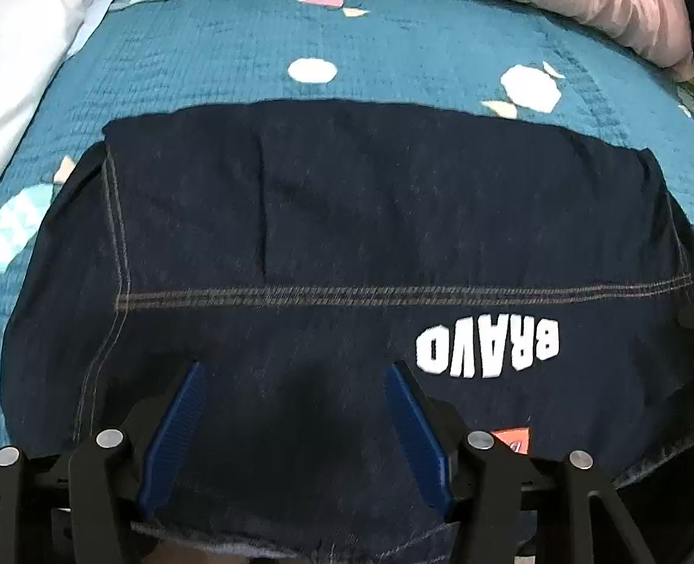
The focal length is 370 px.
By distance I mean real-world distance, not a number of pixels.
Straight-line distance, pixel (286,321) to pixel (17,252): 22cm.
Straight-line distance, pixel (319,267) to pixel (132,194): 14cm.
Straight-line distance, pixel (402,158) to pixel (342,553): 24cm.
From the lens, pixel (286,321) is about 19cm away.
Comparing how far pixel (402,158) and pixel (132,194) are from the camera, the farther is pixel (402,158).
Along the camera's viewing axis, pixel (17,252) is 20cm out.
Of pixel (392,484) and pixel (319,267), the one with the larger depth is pixel (319,267).
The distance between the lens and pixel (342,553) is 15cm.
